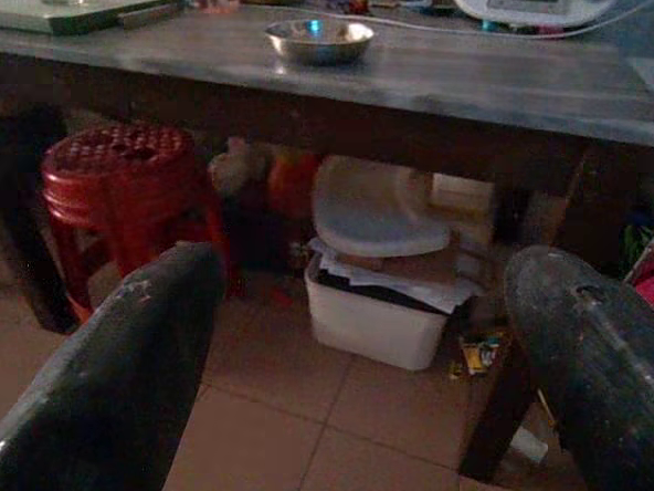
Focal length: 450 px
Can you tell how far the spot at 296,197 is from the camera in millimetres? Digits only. 1087
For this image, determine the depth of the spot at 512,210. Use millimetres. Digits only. 1078
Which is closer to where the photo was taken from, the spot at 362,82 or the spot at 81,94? spot at 362,82
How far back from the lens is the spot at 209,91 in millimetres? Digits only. 511
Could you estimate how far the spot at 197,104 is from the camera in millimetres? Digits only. 531
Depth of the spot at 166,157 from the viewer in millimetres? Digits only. 819
